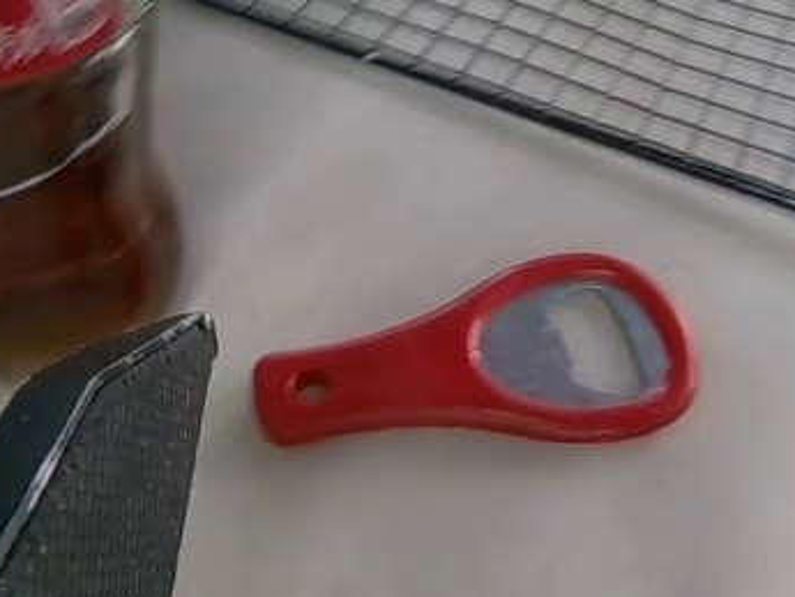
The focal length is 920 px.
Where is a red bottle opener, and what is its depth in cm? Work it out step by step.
Location: (482, 363)
Endpoints: (297, 352), (691, 346)
Size in pixels = √((691 - 297)² + (352 - 346)²) = 394 px
Actual size ≈ 8.1 cm
Depth = focal length · actual size / size in pixels = 920 · 8.1 / 394 = 18.9 cm
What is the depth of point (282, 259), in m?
0.20
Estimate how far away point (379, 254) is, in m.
0.20
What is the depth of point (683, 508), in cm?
17.1
